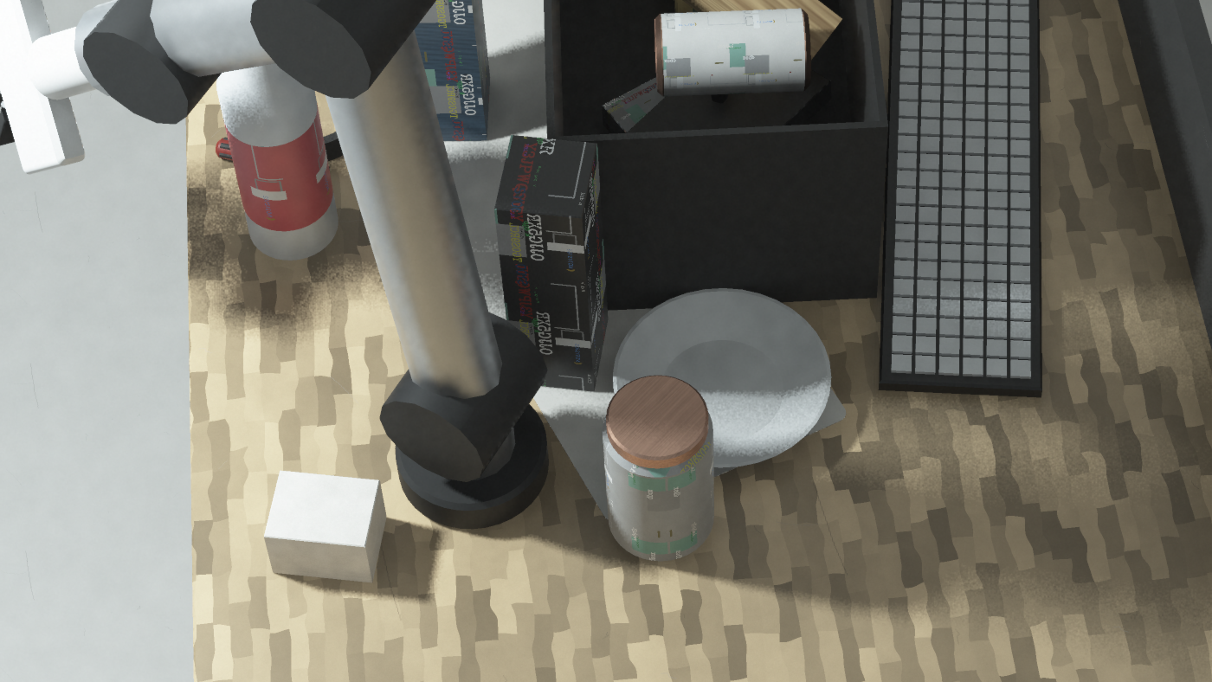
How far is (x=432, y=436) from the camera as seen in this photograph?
2.169 meters

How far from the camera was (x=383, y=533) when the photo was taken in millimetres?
2253

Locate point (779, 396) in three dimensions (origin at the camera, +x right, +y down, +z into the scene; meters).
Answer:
(0.139, 0.045, 2.308)

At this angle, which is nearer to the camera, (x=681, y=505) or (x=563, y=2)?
(x=681, y=505)

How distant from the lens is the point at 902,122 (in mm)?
2453

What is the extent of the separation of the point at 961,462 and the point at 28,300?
4.811 ft

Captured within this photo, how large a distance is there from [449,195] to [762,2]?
44.6 cm

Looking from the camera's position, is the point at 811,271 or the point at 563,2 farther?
the point at 563,2

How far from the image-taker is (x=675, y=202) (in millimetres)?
2255

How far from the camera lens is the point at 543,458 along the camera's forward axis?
2250mm

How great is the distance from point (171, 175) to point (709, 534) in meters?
1.417

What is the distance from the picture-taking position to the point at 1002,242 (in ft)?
7.791

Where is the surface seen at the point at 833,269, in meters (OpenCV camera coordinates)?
(0.184, -0.058, 2.333)

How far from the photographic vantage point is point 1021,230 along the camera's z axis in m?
2.381

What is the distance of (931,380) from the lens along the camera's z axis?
230.1 centimetres

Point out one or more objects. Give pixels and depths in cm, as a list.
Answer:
- jar (659, 467): 211.9 cm
- keyboard (963, 200): 240.6 cm

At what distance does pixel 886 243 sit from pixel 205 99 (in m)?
0.613

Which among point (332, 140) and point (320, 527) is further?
point (332, 140)
